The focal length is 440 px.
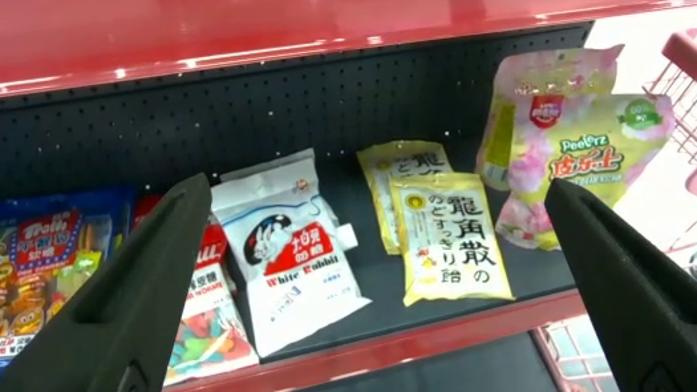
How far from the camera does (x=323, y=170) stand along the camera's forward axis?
65.8 cm

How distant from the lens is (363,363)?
50.2 centimetres

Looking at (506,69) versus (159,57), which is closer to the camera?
(159,57)

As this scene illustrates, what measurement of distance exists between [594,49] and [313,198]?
383 mm

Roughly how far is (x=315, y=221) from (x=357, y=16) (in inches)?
14.71

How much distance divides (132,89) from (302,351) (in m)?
0.37

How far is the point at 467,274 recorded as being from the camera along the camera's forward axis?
52.5 cm

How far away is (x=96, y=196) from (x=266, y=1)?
512 millimetres

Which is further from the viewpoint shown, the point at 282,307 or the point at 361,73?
the point at 361,73

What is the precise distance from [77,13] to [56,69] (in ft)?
0.08

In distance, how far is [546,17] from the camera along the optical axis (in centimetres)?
19.7

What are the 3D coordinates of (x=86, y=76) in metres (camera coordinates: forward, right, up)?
(0.170, -0.101, 0.046)

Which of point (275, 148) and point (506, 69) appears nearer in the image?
point (506, 69)

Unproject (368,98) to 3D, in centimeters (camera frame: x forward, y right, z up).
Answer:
(62.2, 2.9, 13.6)

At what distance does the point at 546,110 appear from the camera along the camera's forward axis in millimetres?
473

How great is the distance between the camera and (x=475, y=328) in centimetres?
52.7

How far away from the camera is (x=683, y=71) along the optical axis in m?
0.52

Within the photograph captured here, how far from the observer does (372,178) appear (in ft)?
2.06

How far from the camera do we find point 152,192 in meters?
0.62

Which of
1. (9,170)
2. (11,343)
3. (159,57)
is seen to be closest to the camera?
(159,57)

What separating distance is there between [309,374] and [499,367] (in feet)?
1.74

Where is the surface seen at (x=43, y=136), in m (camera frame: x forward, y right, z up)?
(0.537, -0.375, 0.073)

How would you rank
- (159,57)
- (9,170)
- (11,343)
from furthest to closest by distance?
(9,170)
(11,343)
(159,57)
